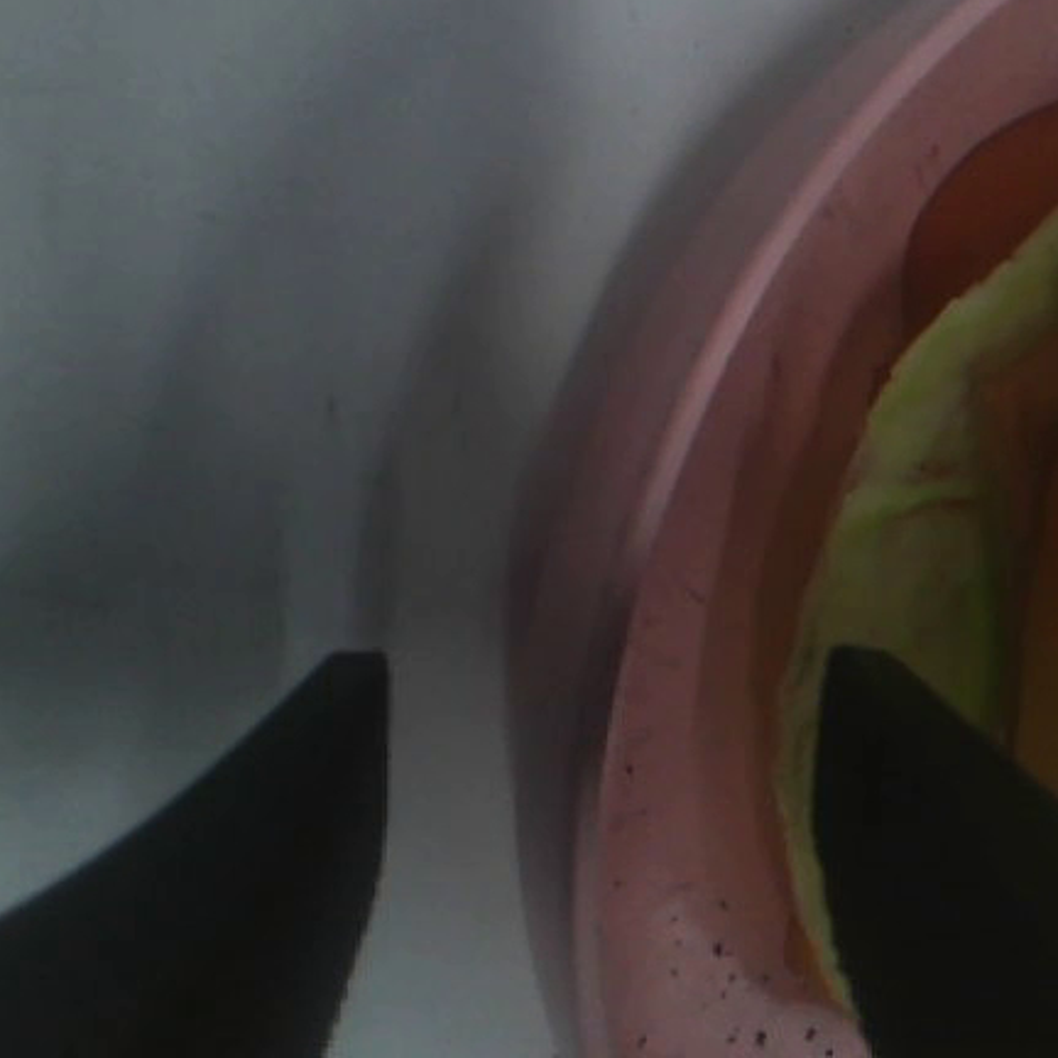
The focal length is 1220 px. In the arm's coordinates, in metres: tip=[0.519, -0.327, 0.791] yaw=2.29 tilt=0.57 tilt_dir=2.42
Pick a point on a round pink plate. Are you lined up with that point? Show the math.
Round pink plate: at (633, 851)
Going straight down, the gripper lands at: (584, 724)
Error right in the picture ≈ 0.022 m
Error up in the picture ≈ -0.037 m
Picture right, in the arm's axes = (cos(yaw), sin(yaw)) = (cos(2.29), sin(2.29)) = (-0.659, 0.752)
Picture up, in the arm's axes = (-sin(yaw), cos(yaw)) = (-0.752, -0.659)
Move = error right * picture right + error up * picture up = 0.022 * (-0.659, 0.752) + (-0.037) * (-0.752, -0.659) = (0.013, 0.041) m
Goal = tip + move = (0.519, -0.327) + (0.013, 0.041) = (0.532, -0.286) m
Distance to move = sqrt(0.013^2 + 0.041^2) = 0.043 m
Lined up (within 0.02 m)? 0.043 >= 0.02, so no
